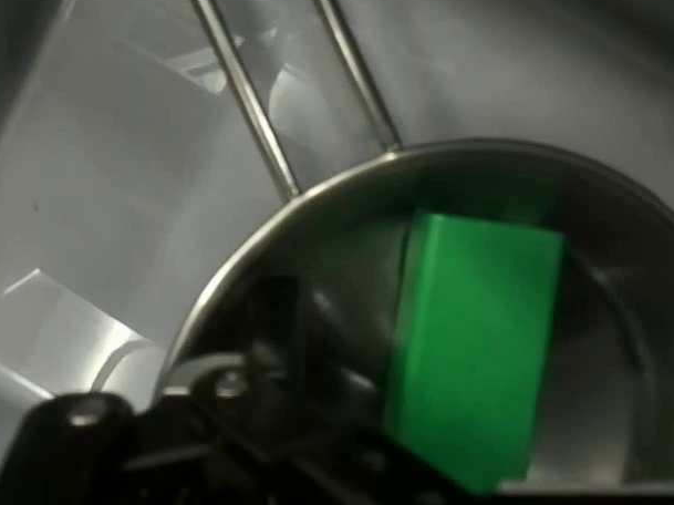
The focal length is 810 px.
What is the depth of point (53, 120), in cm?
18.2
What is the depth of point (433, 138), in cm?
17.5
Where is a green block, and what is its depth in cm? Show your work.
Pixel: (481, 264)
Edge pixels: (395, 345), (542, 365)
Size in the image = sqrt((542 - 395)^2 + (365 - 345)^2) = 148 px
Actual size: about 2.9 cm
Depth = focal length * actual size / size in the image = 810 * 2.9 / 148 = 15.9 cm
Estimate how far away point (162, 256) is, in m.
0.187
